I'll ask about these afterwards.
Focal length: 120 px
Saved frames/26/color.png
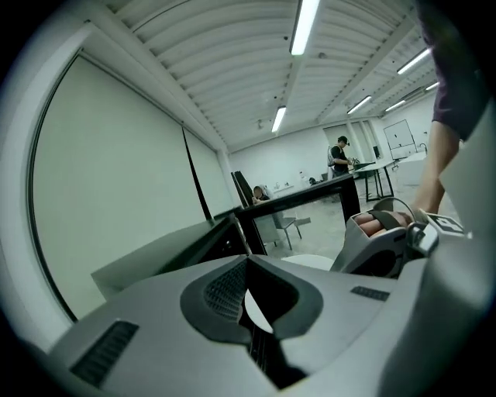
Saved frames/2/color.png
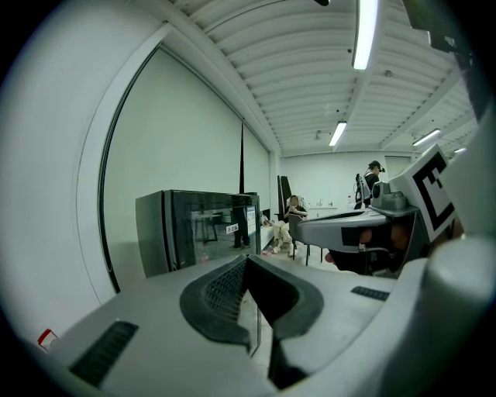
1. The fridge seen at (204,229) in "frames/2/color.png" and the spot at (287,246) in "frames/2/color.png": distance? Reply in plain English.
2.63 metres
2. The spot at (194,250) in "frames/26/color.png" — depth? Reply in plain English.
Around 0.18 metres.
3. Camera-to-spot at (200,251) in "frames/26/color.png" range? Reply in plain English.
I'd say 0.19 metres.
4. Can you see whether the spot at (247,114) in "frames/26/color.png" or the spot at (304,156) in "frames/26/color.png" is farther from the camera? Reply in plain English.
It's the spot at (304,156) in "frames/26/color.png".
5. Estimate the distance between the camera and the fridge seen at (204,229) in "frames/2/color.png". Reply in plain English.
It's about 0.26 metres away.
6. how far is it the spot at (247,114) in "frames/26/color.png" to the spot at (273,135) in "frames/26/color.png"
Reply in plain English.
approx 1.91 metres
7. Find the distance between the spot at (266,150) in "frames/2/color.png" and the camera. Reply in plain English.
The depth is 3.52 metres.
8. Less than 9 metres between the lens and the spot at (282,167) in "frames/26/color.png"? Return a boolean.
true
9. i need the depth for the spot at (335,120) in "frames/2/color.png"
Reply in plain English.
Somewhere near 2.22 metres.
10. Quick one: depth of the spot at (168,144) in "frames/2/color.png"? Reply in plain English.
Around 0.81 metres.
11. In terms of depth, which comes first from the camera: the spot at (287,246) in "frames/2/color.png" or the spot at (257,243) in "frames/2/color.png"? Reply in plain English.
The spot at (257,243) in "frames/2/color.png", it seems.
